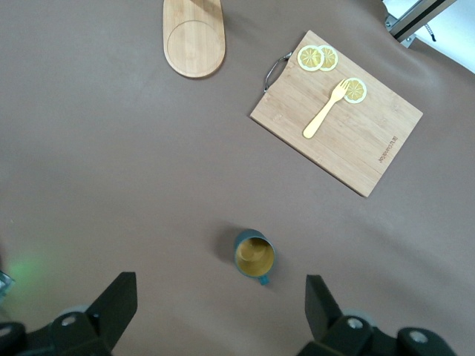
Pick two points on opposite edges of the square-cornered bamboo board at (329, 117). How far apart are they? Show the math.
Actual size ≈ 24.2 cm
Edge pixels: (303, 155), (363, 69)
Apparent size = √((363 − 303)² + (155 − 69)²) = 105 px
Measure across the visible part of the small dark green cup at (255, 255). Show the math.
Actual size ≈ 9.1 cm
Edge pixels: (235, 248), (273, 263)
Apparent size = √((273 − 235)² + (263 − 248)²) = 41 px
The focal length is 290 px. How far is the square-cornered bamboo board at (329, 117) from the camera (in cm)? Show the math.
Distance = focal length × actual size / apparent size = 290 × 24.2 / 105 = 66.8 cm
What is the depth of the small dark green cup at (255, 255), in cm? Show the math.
Distance = focal length × actual size / apparent size = 290 × 9.1 / 41 = 64.4 cm
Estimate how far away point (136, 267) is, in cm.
64.6
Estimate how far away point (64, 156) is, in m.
0.64
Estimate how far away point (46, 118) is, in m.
0.63
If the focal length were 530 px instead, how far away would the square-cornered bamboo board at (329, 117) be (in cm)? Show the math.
Distance = focal length × actual size / apparent size = 530 × 24.2 / 105 = 122.2 cm
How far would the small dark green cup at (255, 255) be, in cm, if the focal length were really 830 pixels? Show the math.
Distance = focal length × actual size / apparent size = 830 × 9.1 / 41 = 184.2 cm
